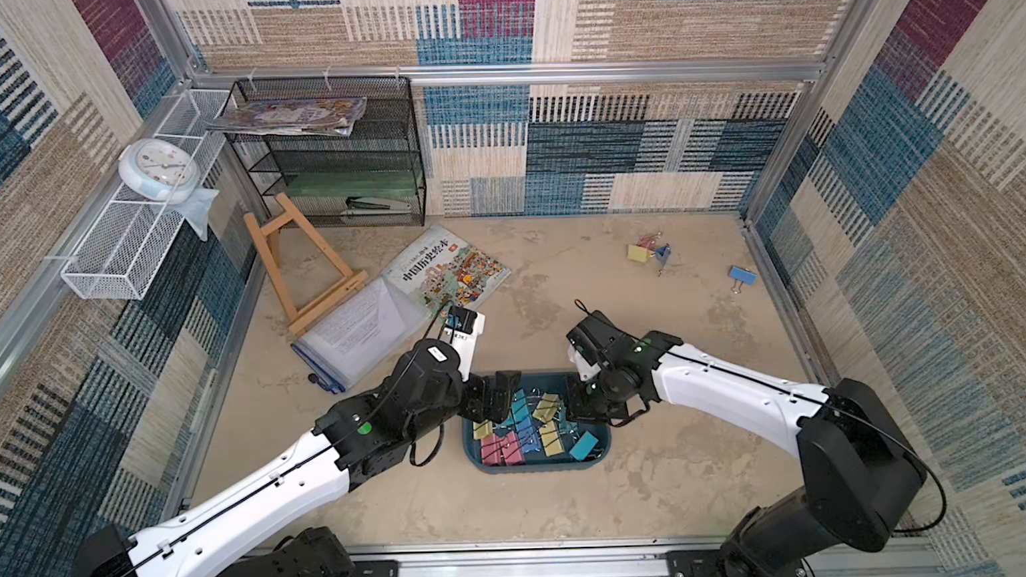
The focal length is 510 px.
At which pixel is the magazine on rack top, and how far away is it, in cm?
(336, 116), 88.4 cm
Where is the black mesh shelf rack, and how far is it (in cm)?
(371, 175), 110.3 cm
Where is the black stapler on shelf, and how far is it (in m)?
(354, 202), 1.124 m
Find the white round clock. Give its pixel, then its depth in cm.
(171, 172), 77.2 cm
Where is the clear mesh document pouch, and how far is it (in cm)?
(352, 344), 100.5 cm
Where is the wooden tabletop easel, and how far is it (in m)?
(299, 324), 0.992 m
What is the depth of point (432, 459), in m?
0.648
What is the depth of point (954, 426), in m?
0.731
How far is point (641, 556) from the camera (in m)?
0.786
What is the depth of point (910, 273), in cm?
80.2
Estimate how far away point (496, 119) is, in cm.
106.4
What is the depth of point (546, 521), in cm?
81.0
